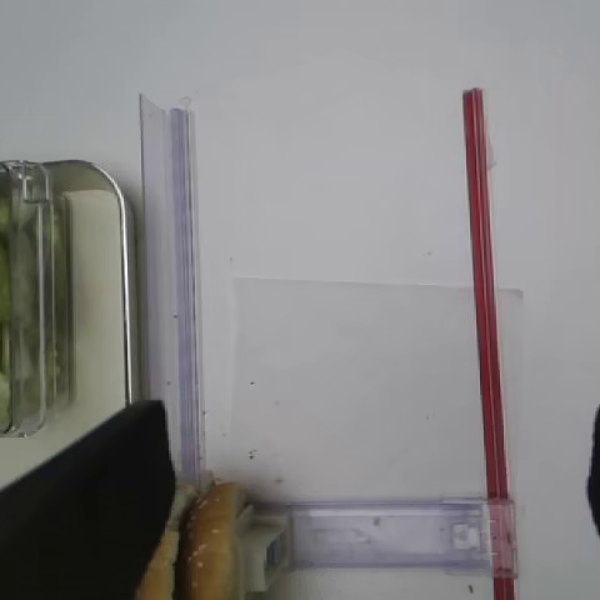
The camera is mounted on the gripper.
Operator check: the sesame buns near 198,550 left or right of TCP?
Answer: left
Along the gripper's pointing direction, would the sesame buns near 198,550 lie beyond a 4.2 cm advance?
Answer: yes
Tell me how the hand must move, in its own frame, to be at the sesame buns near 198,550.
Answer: 7.6 cm to the left, 12.5 cm down and 9.9 cm forward
